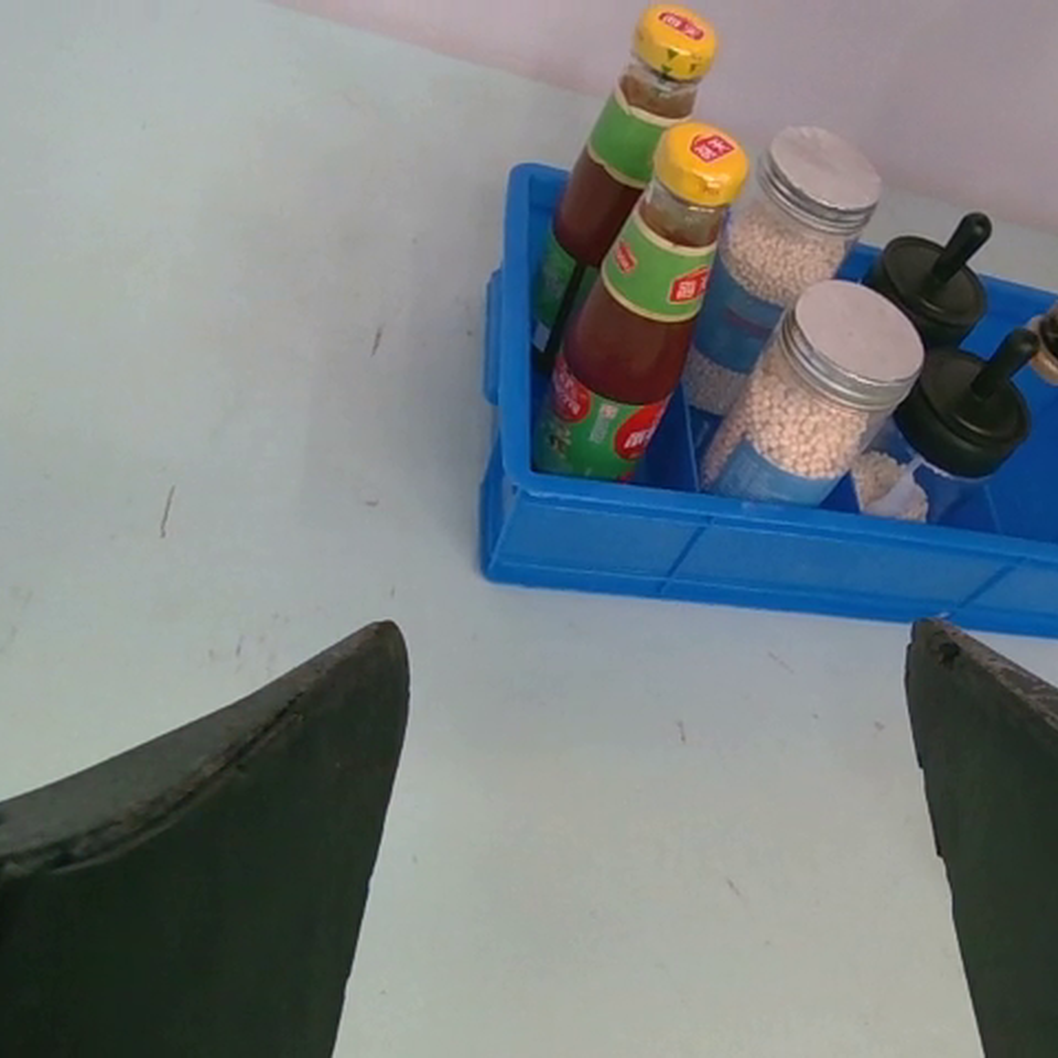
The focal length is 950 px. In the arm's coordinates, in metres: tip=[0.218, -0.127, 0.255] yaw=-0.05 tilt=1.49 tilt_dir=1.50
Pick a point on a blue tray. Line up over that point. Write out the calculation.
Blue tray: at (1054, 549)
Going straight down, the gripper lands at: (426, 948)
Offset right in the image: about 0.258 m
Offset up in the image: about 0.179 m
Image right, in the arm's axes = (cos(yaw), sin(yaw)) = (cos(-0.05), sin(-0.05)) = (0.999, -0.050)
Image up, in the arm's axes = (-sin(yaw), cos(yaw)) = (0.050, 0.999)
Move = offset right * image right + offset up * image up = 0.258 * (0.999, -0.050) + 0.179 * (0.050, 0.999) = (0.267, 0.166) m
New position = tip + move = (0.218, -0.127) + (0.267, 0.166) = (0.485, 0.039) m
Distance to move = sqrt(0.267^2 + 0.166^2) = 0.314 m
Lined up to begin with (within 0.02 m)? 0.314 >= 0.02, so no
